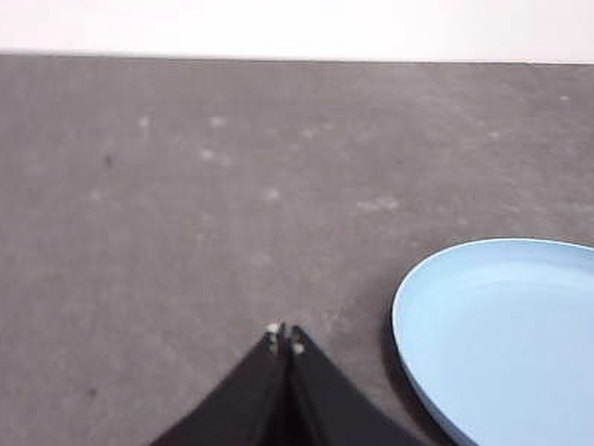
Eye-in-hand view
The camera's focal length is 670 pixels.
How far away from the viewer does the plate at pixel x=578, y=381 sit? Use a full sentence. Looking through the camera, the plate at pixel x=578, y=381 is about 339 mm away.
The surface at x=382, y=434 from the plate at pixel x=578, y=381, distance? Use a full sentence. As the crow flies, the surface at x=382, y=434 to the plate at pixel x=578, y=381 is 285 mm.
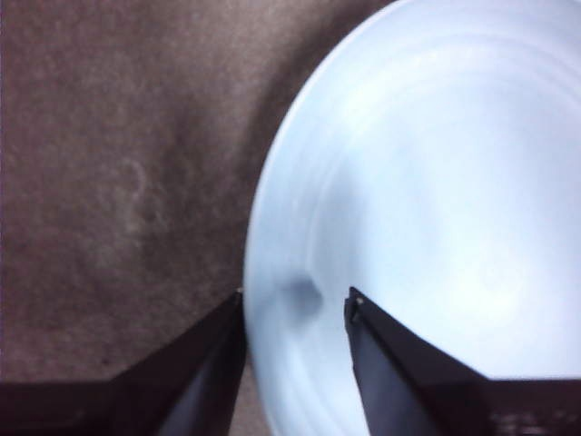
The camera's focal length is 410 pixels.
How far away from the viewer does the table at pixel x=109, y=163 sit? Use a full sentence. Looking through the camera, the table at pixel x=109, y=163 is about 129 mm away.
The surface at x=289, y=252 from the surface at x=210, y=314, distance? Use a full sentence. As the crow flies, the surface at x=289, y=252 to the surface at x=210, y=314 is 33 mm.
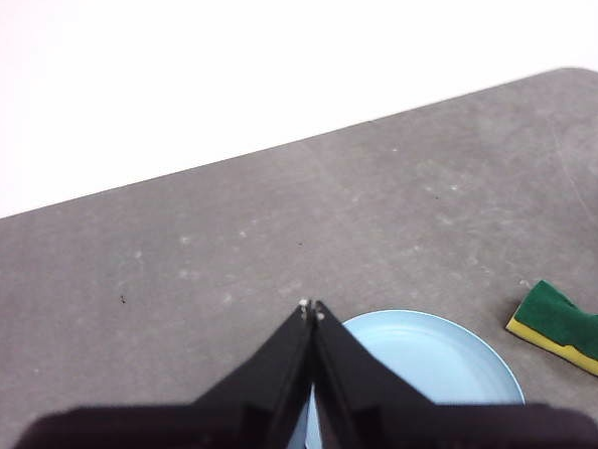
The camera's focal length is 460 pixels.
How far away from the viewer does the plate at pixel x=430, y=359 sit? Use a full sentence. Looking through the camera, the plate at pixel x=430, y=359 is about 460 mm away.
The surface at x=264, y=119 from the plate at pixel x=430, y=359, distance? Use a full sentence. As the crow flies, the surface at x=264, y=119 to the plate at pixel x=430, y=359 is 527 mm.
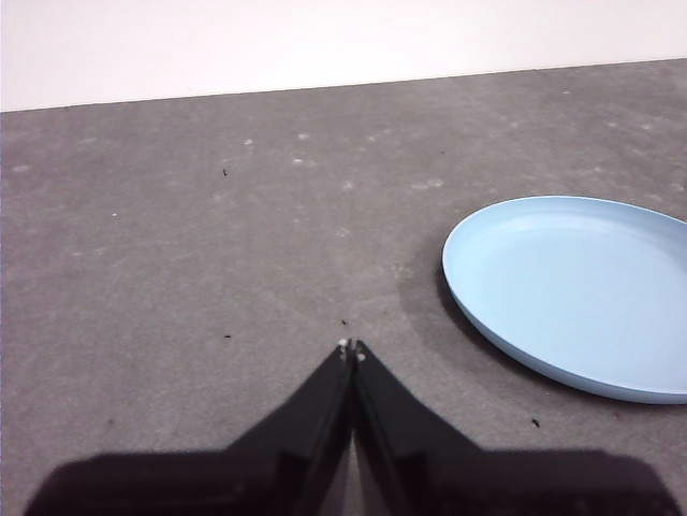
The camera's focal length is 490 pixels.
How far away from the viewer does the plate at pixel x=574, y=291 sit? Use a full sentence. Looking through the camera, the plate at pixel x=574, y=291 is about 327 mm away.
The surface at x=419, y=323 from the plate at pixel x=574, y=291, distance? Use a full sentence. As the crow flies, the surface at x=419, y=323 to the plate at pixel x=574, y=291 is 109 mm.
